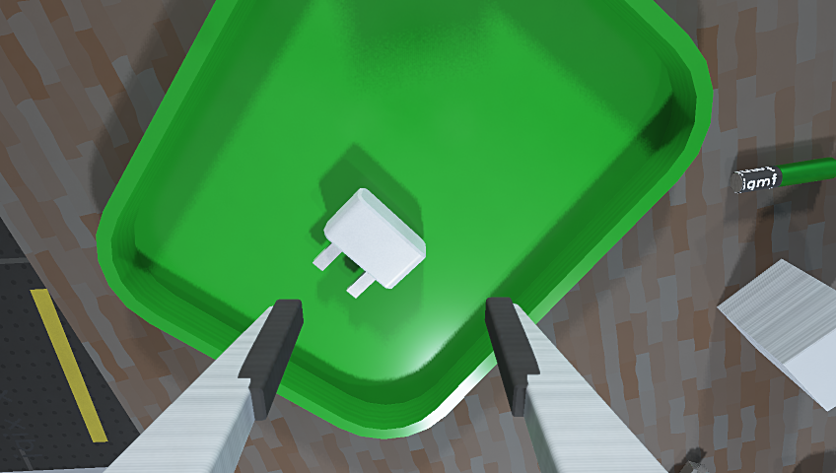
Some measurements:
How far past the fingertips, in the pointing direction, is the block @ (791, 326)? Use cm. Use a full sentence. Moving straight along its axis, the tool tip reaches the level of the block @ (791, 326) after 7.2 centimetres.
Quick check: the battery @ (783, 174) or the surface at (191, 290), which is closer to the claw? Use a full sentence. Of the two candidates, the battery @ (783, 174) and the surface at (191, 290), the one nearest the TCP is the surface at (191, 290).
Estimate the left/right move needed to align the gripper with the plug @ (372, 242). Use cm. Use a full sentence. Seen from the wrist camera, the plug @ (372, 242) is offset from the fingertips by 1.3 centimetres left.
